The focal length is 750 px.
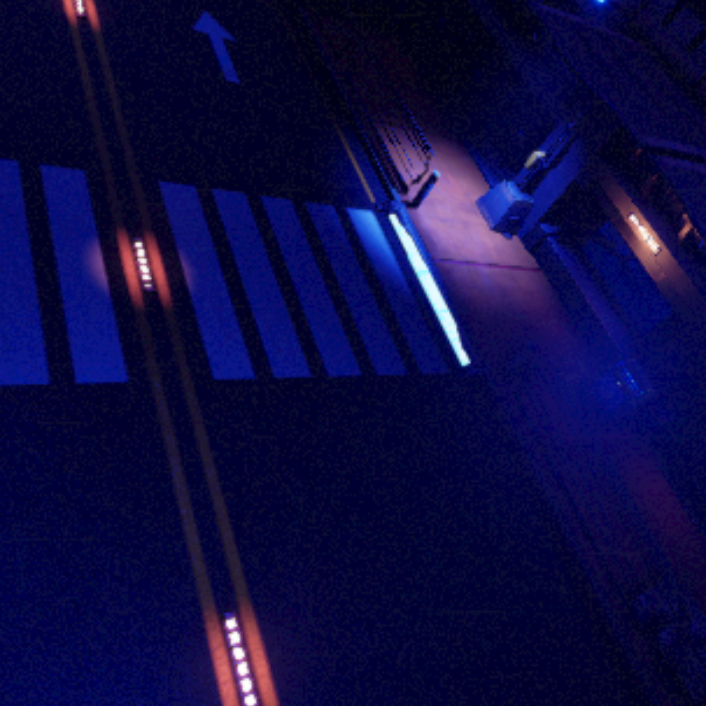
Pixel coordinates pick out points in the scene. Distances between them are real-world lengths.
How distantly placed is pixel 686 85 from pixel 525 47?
18.5 feet

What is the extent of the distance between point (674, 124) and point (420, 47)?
12802 millimetres

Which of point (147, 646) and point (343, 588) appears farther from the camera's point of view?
point (343, 588)

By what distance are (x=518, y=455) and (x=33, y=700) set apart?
8.93m

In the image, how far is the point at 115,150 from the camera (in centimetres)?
1428

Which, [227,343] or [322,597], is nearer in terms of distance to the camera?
[322,597]

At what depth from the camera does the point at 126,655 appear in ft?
30.1

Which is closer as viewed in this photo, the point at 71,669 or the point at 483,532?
the point at 71,669

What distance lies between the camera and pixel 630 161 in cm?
1681

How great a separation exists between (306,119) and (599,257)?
8.07 meters

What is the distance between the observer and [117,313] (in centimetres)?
1203

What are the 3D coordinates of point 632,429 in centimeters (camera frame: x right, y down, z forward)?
(628, 166, 1631)

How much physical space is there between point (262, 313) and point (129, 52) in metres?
7.39

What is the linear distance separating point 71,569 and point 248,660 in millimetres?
2422

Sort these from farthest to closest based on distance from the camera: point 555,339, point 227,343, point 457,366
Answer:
1. point 555,339
2. point 457,366
3. point 227,343

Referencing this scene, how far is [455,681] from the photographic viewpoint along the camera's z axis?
10.9m

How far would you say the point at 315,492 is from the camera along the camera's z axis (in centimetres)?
1171

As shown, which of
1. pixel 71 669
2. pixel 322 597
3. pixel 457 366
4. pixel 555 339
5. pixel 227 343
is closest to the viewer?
pixel 71 669

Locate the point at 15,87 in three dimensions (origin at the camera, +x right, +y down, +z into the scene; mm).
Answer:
(-6195, -4984, 14057)

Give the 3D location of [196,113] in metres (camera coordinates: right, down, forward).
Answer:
(-3.34, -5.29, 16.23)

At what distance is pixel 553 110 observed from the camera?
1812cm

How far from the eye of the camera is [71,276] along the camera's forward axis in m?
12.0

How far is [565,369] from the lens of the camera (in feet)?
54.2
